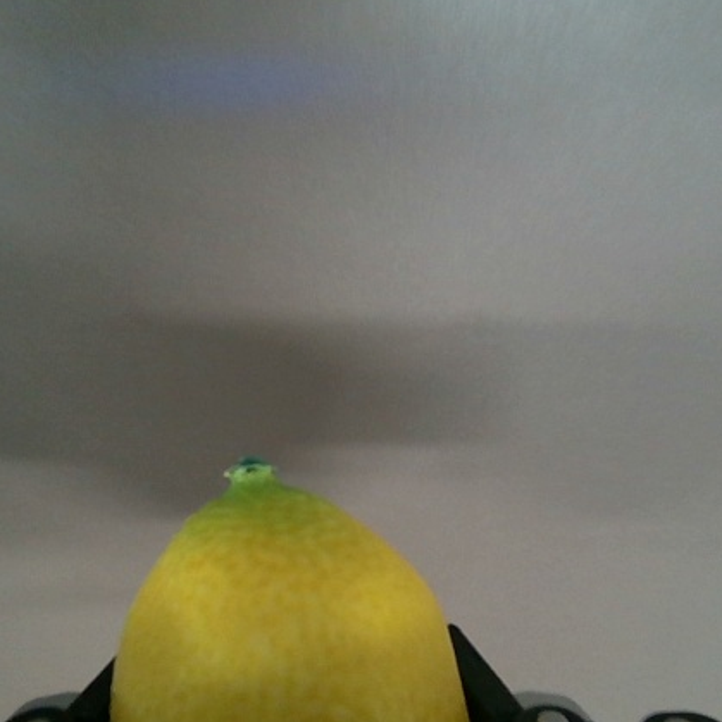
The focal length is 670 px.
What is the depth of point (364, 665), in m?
0.099
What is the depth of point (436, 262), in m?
0.195
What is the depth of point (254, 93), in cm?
16.9
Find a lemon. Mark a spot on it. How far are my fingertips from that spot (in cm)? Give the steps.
Where the fingertips would meet: at (304, 640), depth: about 16.4 cm
Lemon: at (285, 662), depth: about 9.6 cm
Ahead = object depth - fingertip depth = 9.6 - 16.4 = -6.8 cm
Right of the fingertips: about 0.2 cm
Down from the fingertips: about -2.1 cm
Total distance = sqrt(ahead^2 + right^2 + down^2) = sqrt((-6.8)^2 + 0.2^2 + (-2.1)^2) = 7.1 cm
